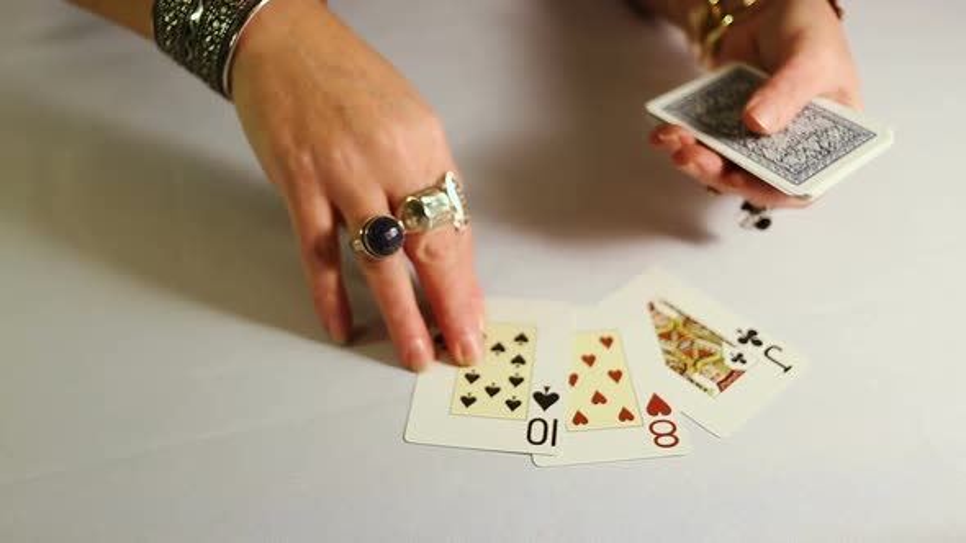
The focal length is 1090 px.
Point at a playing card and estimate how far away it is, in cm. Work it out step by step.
Position in the image: (778, 152)
Edges: (647, 103), (870, 159)
Size in the image = sqrt((870 - 647)^2 + (159 - 103)^2) = 230 px
Physical size: about 9.8 cm
Distance = focal length * physical size / size in the image = 1090 * 9.8 / 230 = 46.4 cm
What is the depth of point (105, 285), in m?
0.46
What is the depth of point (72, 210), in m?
0.49
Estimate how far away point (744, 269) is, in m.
0.47
